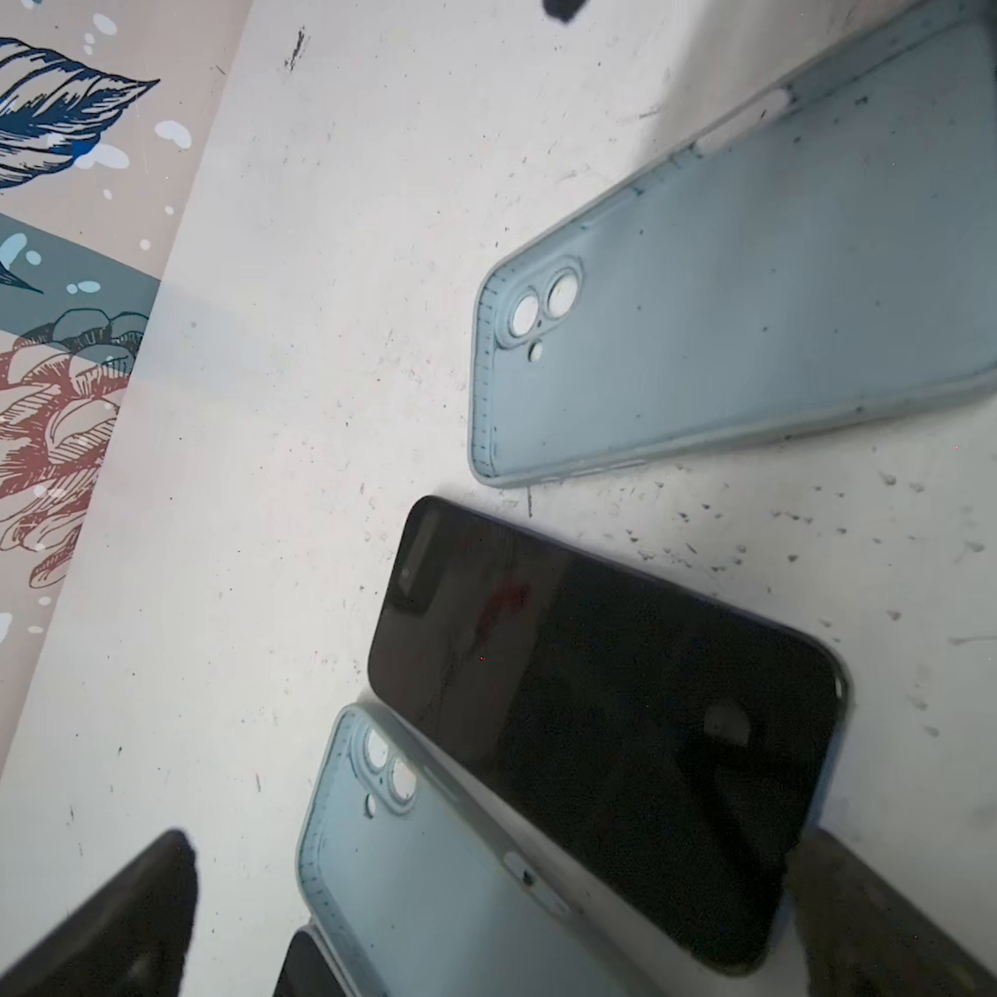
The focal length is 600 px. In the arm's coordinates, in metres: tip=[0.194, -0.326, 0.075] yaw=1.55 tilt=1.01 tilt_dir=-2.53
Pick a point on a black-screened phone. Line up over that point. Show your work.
Black-screened phone: pixel (636, 709)
Where the gripper would land: (671, 810)
Offset right in the image ~ -0.006 m
Offset up in the image ~ 0.022 m
Image right, in the arm's axes = (cos(yaw), sin(yaw)) = (cos(1.55), sin(1.55)) = (0.021, 1.000)
Image up, in the arm's axes = (-sin(yaw), cos(yaw)) = (-1.000, 0.021)
Move = offset right * image right + offset up * image up = -0.006 * (0.021, 1.000) + 0.022 * (-1.000, 0.021) = (-0.022, -0.006) m
Goal = tip + move = (0.194, -0.326) + (-0.022, -0.006) = (0.172, -0.332) m
Distance to move = sqrt((-0.022)**2 + (-0.006)**2) = 0.023 m
Lined up already (within 0.02 m)? 0.023 >= 0.02, so no
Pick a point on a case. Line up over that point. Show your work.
Case: pixel (824, 274)
Where the gripper would land: (671, 810)
Offset right in the image ~ 0.050 m
Offset up in the image ~ 0.114 m
Image right, in the arm's axes = (cos(yaw), sin(yaw)) = (cos(1.55), sin(1.55)) = (0.021, 1.000)
Image up, in the arm's axes = (-sin(yaw), cos(yaw)) = (-1.000, 0.021)
Move = offset right * image right + offset up * image up = 0.050 * (0.021, 1.000) + 0.114 * (-1.000, 0.021) = (-0.113, 0.052) m
Goal = tip + move = (0.194, -0.326) + (-0.113, 0.052) = (0.081, -0.274) m
Distance to move = sqrt((-0.113)**2 + 0.052**2) = 0.124 m
Lined up already (within 0.02 m)? 0.124 >= 0.02, so no
